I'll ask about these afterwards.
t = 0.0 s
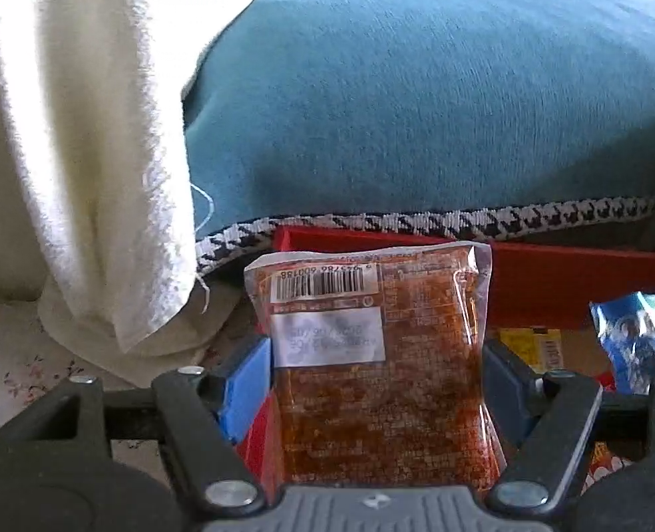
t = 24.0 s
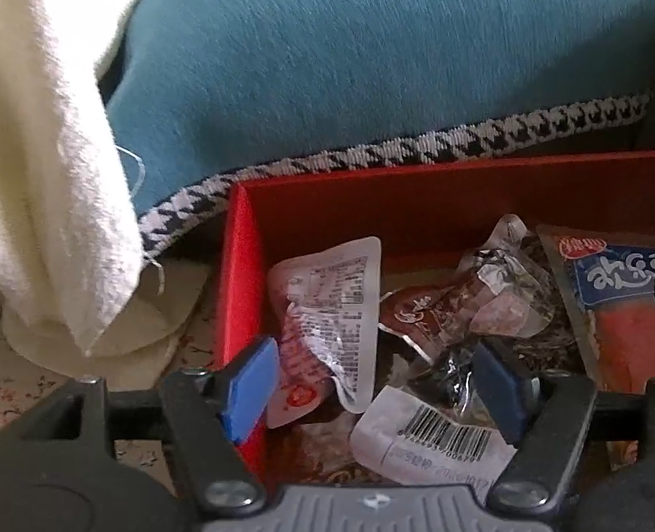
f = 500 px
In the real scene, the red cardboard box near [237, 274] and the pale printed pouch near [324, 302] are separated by 4 centimeters, point to point.
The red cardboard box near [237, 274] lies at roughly 21 centimeters from the camera.
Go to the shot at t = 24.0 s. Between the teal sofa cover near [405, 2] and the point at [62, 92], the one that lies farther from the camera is the teal sofa cover near [405, 2].
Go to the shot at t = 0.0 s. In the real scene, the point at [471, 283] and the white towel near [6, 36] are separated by 20 centimeters, point to point.
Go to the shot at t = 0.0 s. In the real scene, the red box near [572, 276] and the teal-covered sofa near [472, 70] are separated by 14 centimeters, point to point.
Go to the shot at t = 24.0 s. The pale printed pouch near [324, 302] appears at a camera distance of 23 centimeters.
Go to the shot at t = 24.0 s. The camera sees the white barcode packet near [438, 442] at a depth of 17 centimeters.
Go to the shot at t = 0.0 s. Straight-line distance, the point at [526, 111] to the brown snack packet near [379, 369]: 19 centimeters.
